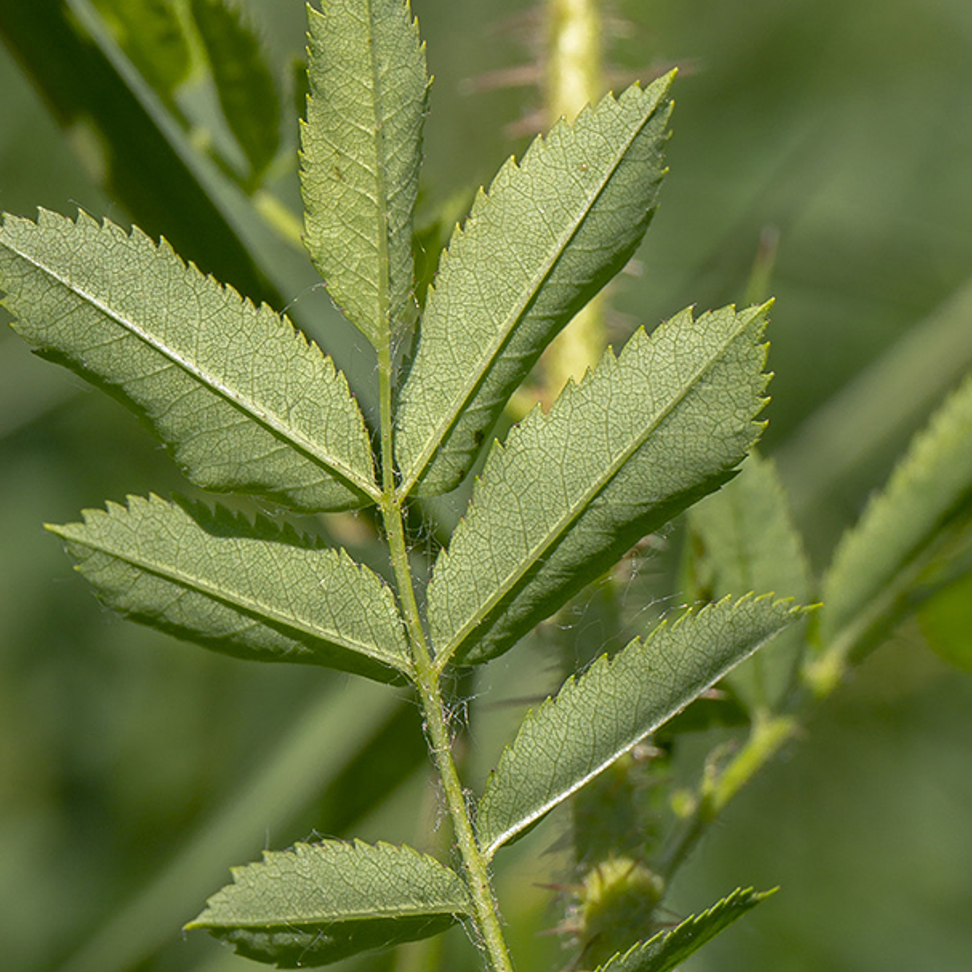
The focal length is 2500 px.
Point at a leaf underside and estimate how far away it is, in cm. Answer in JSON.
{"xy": [594, 476], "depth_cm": 13.6}
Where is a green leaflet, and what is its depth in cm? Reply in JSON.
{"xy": [364, 149], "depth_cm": 13.2}
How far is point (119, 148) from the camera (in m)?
0.179
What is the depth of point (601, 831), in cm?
15.1
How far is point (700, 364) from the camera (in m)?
0.133
